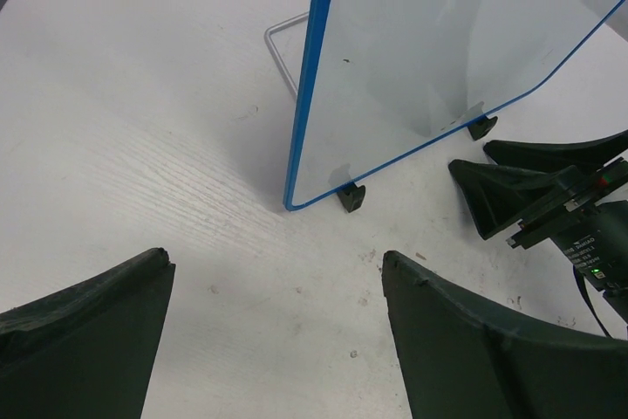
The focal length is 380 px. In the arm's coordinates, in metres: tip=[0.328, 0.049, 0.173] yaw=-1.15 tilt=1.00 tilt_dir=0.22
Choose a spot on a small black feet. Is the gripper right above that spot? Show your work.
Small black feet: pixel (481, 127)
Where the gripper would land: (223, 250)
Offset right in the image ≈ 0.245 m
Offset up in the image ≈ 0.121 m
Image right, in the arm's axes = (cos(yaw), sin(yaw)) = (cos(-1.15), sin(-1.15)) = (0.408, -0.913)
Image up, in the arm's axes = (-sin(yaw), cos(yaw)) = (0.913, 0.408)
Move = offset right · image right + offset up · image up = 0.245 · (0.408, -0.913) + 0.121 · (0.913, 0.408) = (0.210, -0.174) m
Goal = tip + move = (0.328, 0.049) + (0.210, -0.174) = (0.538, -0.125) m
Distance to move = √(0.210² + (-0.174)²) = 0.273 m
Lined up (within 0.02 m)? 0.273 ≥ 0.02, so no
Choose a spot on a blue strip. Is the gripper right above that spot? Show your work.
Blue strip: pixel (303, 105)
Where the gripper would land: (223, 250)
Offset right in the image ≈ 0.020 m
Offset up in the image ≈ 0.072 m
Image right, in the arm's axes = (cos(yaw), sin(yaw)) = (cos(-1.15), sin(-1.15)) = (0.408, -0.913)
Image up, in the arm's axes = (-sin(yaw), cos(yaw)) = (0.913, 0.408)
Move = offset right · image right + offset up · image up = 0.020 · (0.408, -0.913) + 0.072 · (0.913, 0.408) = (0.074, 0.011) m
Goal = tip + move = (0.328, 0.049) + (0.074, 0.011) = (0.402, 0.060) m
Distance to move = √(0.074² + 0.011²) = 0.075 m
Lined up (within 0.02 m)? 0.075 ≥ 0.02, so no
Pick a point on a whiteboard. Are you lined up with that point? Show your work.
Whiteboard: pixel (416, 65)
Where the gripper would land: (223, 250)
Offset right in the image ≈ 0.089 m
Offset up in the image ≈ 0.106 m
Image right, in the arm's axes = (cos(yaw), sin(yaw)) = (cos(-1.15), sin(-1.15)) = (0.408, -0.913)
Image up, in the arm's axes = (-sin(yaw), cos(yaw)) = (0.913, 0.408)
Move = offset right · image right + offset up · image up = 0.089 · (0.408, -0.913) + 0.106 · (0.913, 0.408) = (0.133, -0.038) m
Goal = tip + move = (0.328, 0.049) + (0.133, -0.038) = (0.461, 0.011) m
Distance to move = √(0.133² + (-0.038)²) = 0.138 m
Lined up (within 0.02 m)? 0.138 ≥ 0.02, so no
